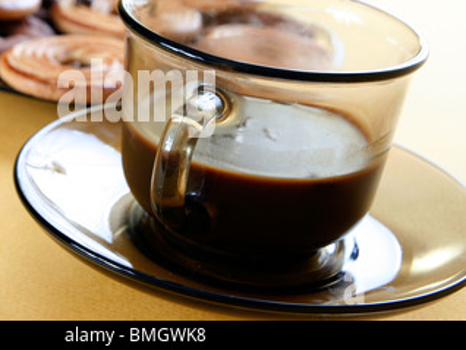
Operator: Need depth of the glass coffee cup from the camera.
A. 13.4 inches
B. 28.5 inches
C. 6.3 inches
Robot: A
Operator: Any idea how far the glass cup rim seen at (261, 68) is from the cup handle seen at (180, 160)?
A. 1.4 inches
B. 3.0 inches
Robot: A
